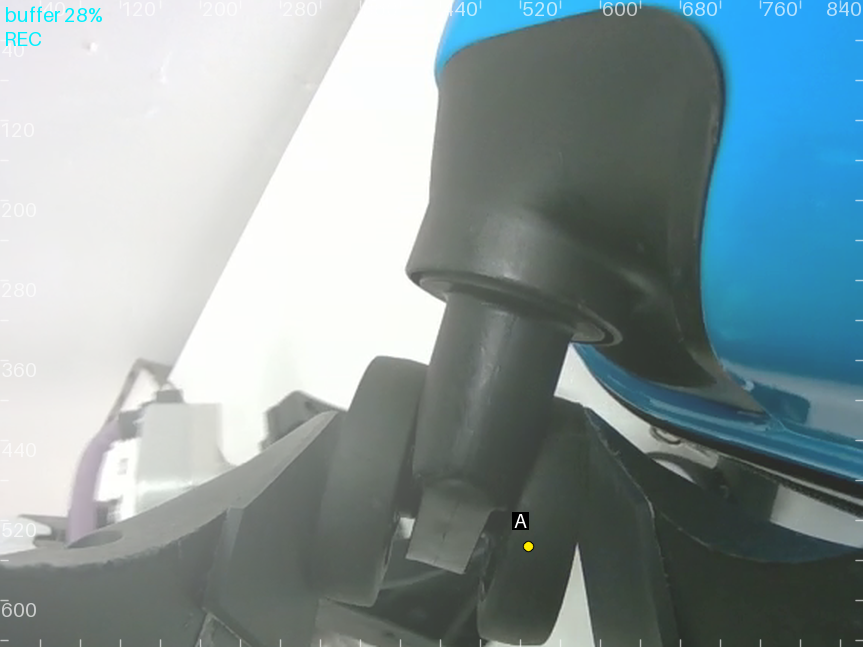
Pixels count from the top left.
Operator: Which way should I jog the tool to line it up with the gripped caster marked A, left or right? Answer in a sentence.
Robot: With respect to the fingers, the gripped caster marked A is located on the right.
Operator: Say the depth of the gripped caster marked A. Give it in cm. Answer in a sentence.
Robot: The gripped caster marked A lies at roughly 10.6 centimeters from the camera.
